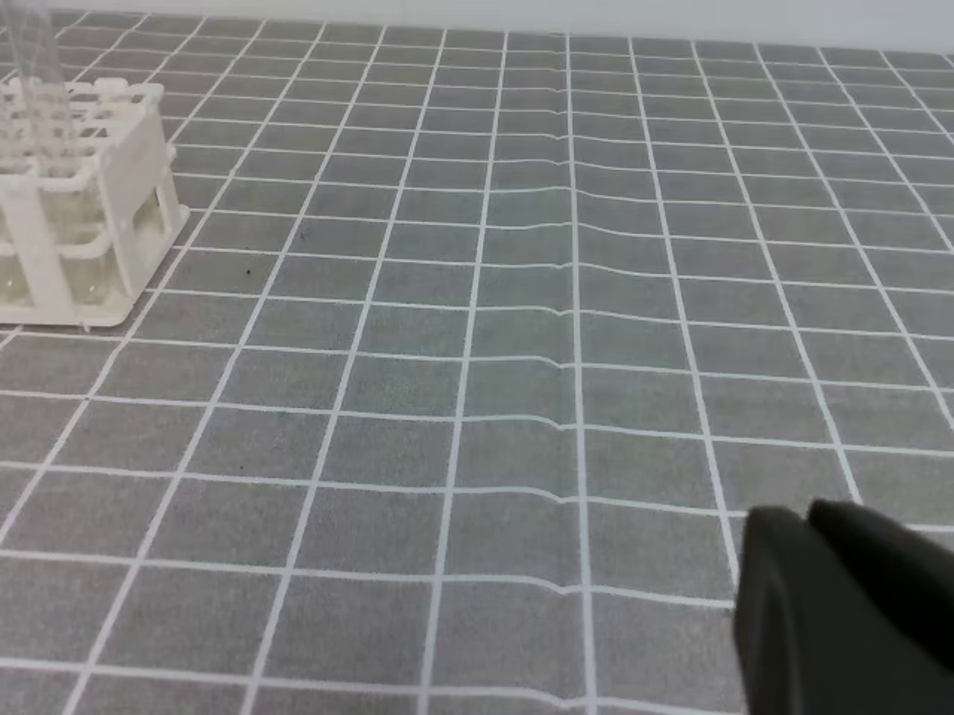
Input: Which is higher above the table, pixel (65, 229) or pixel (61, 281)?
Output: Pixel (65, 229).
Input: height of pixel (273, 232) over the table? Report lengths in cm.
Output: Approx. 0.0 cm.
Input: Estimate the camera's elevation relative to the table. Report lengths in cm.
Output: Approx. 22.1 cm.
